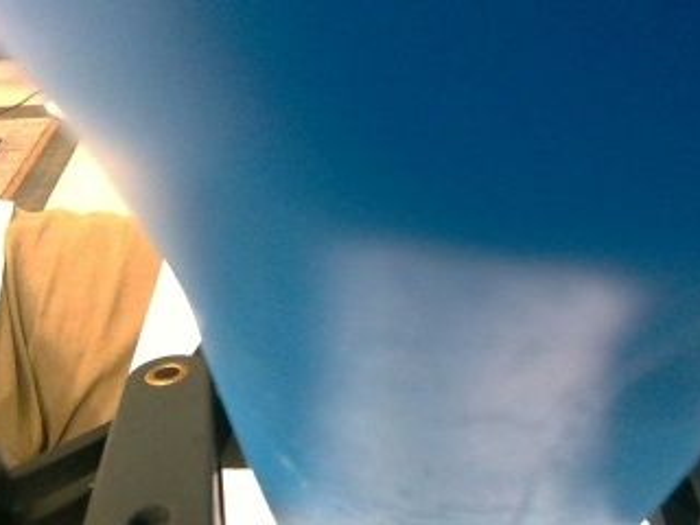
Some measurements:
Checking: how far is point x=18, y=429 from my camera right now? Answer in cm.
The depth is 27.6 centimetres.
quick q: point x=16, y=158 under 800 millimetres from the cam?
No.
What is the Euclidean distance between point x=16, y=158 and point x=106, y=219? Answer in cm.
Just about 131.3 centimetres.
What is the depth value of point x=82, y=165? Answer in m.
Maybe 1.393 metres.
